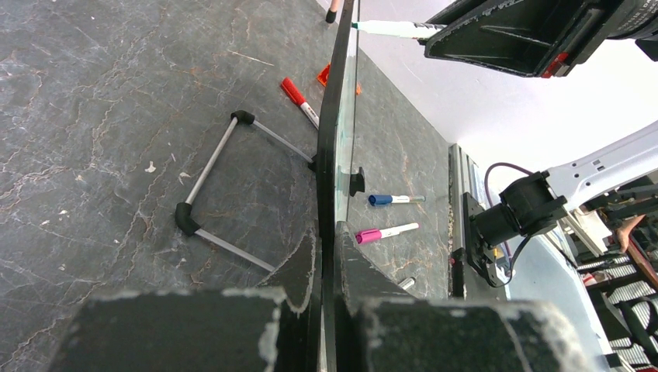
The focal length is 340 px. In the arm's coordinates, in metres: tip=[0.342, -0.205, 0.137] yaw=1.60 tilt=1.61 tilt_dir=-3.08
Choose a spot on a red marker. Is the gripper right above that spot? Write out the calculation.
Red marker: pixel (299, 100)
Going straight down, the gripper lands at: (214, 319)
Error right in the image ≈ 0.039 m
Error up in the image ≈ 0.289 m
Image right, in the arm's axes = (cos(yaw), sin(yaw)) = (cos(1.60), sin(1.60)) = (-0.029, 1.000)
Image up, in the arm's axes = (-sin(yaw), cos(yaw)) = (-1.000, -0.029)
Move = error right × image right + error up × image up = 0.039 × (-0.029, 1.000) + 0.289 × (-1.000, -0.029) = (-0.290, 0.031) m
New position = tip + move = (0.342, -0.205) + (-0.290, 0.031) = (0.052, -0.174) m
Length of the move = √((-0.290)² + 0.031²) = 0.292 m
Lined up (within 0.02 m)? 0.292 ≥ 0.02, so no
